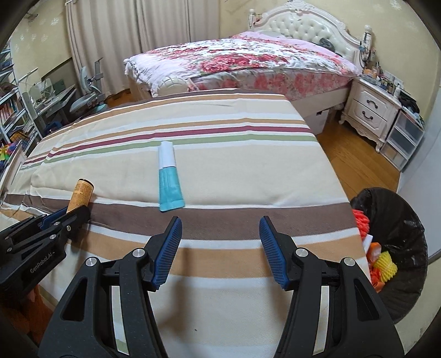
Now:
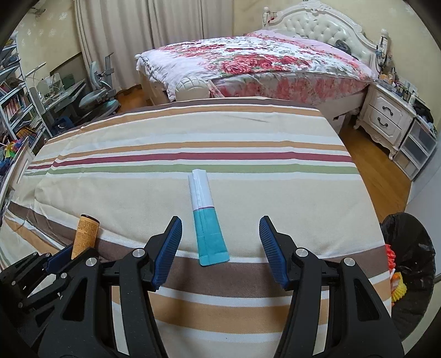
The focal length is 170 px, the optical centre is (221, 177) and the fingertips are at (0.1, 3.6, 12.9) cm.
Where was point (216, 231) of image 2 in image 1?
[175, 183]
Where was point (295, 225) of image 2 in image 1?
[245, 179]
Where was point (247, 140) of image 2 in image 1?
[210, 119]
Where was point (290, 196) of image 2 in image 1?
[243, 158]
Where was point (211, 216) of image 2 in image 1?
[172, 173]
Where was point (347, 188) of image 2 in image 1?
[302, 152]
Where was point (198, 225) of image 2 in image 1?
[161, 179]
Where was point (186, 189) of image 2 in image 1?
[156, 158]
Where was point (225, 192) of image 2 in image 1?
[188, 158]
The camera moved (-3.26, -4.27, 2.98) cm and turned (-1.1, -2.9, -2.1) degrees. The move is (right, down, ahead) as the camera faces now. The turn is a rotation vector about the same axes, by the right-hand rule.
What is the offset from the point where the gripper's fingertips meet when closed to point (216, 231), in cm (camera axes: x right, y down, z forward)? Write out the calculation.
In image 1: (175, 183)
Lens distortion: small
With the camera's turn undone = (175, 183) rotated by (1.1, 2.9, 2.1) degrees = (184, 178)
Shift in y = 178 - 231 = -53 px
Pixels from centre = 178 - 177 = 1 px
Depth = (focal length * move down - pixels from centre * move ahead) / shift = (170 * (-4.27) - 1 * 2.98) / (-53) = (-725.9 - 2.98) / (-53) = -728.88 / (-53) = 13.8 cm
Right of the camera = (x - centre x) * depth / focal length = (216 - 221) * 13.8 / 170 = -0.4 cm
Down from the camera = (y - centre y) * depth / focal length = (231 - 177) * 13.8 / 170 = 4.4 cm
Offset = (right, down, depth) - fingertips = (-0.4, 4.4, 13.8) - (0.1, 3.6, 12.9) = (-0.5, 0.8, 0.9) cm
Between the fingers? maybe
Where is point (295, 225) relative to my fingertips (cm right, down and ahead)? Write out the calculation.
In image 1: (245, 179)
Lens distortion: too large to triangulate
Depth: about 13.6 cm
Right of the camera: about 6.6 cm
Down from the camera: about 4.3 cm
Offset = (right, down, depth) - fingertips = (6.6, 4.3, 13.6) - (0.1, 3.6, 12.9) = (6.5, 0.7, 0.7) cm
Between the fingers? no
